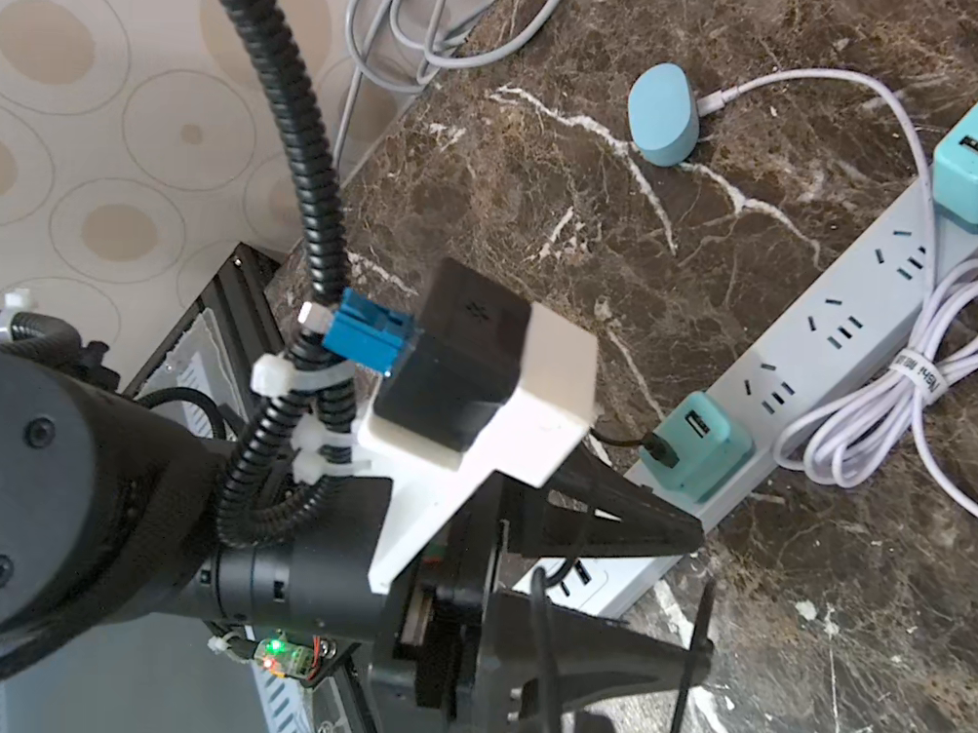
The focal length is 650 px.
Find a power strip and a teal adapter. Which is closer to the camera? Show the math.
Power strip: pixel (822, 351), depth ≈ 31.2 cm
Teal adapter: pixel (698, 448), depth ≈ 28.3 cm
Compare the depths: 28.3 < 31.2
Answer: teal adapter
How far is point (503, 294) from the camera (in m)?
0.151
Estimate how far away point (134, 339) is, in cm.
67.7
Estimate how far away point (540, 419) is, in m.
0.142
